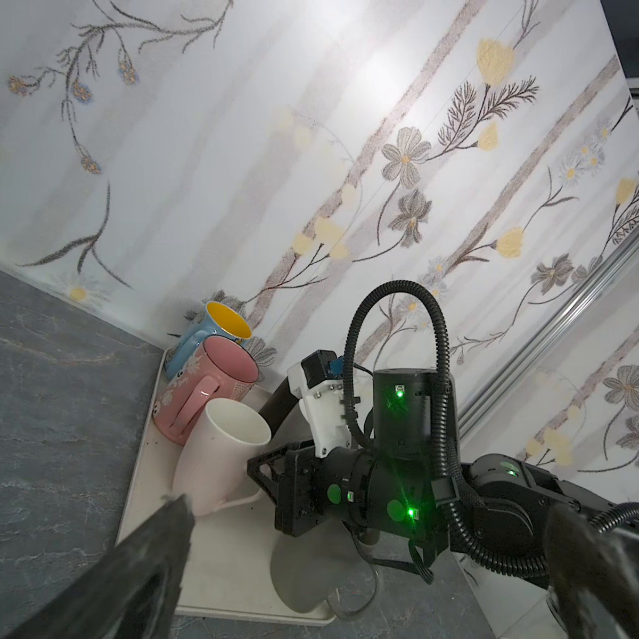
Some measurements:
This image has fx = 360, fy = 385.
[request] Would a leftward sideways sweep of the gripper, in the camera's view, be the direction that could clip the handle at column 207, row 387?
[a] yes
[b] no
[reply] [a] yes
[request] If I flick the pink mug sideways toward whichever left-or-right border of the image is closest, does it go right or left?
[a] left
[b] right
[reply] [a] left
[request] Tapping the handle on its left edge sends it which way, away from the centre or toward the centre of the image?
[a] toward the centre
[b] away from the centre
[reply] [a] toward the centre
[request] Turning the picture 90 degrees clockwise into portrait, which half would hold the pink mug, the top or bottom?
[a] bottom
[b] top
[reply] [b] top
